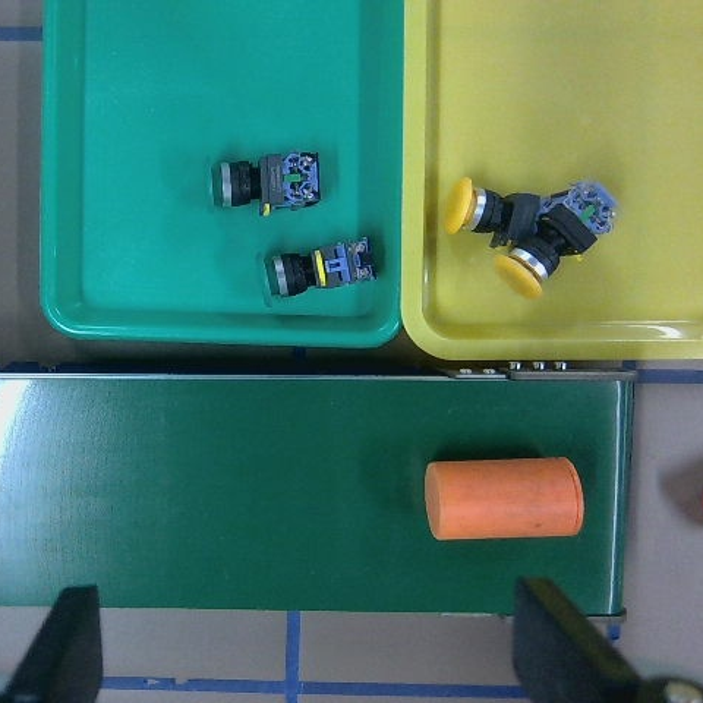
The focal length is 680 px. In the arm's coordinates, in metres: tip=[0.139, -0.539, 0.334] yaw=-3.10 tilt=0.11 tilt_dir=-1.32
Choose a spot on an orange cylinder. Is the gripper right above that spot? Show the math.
Orange cylinder: at (494, 498)
Spot straight below the gripper: (282, 440)
Gap right in the image ≈ 0.124 m
Gap up in the image ≈ -0.034 m
Image right, in the arm's axes = (cos(yaw), sin(yaw)) = (cos(-3.10), sin(-3.10)) = (-0.999, -0.042)
Image up, in the arm's axes = (-sin(yaw), cos(yaw)) = (0.042, -0.999)
Move = gap right × image right + gap up × image up = 0.124 × (-0.999, -0.042) + (-0.034) × (0.042, -0.999) = (-0.125, 0.029) m
Target = tip + move = (0.139, -0.539) + (-0.125, 0.029) = (0.014, -0.510) m
Distance to move = √((-0.125)² + 0.029²) = 0.128 m
Lined up (within 0.02 m)? 0.128 ≥ 0.02, so no
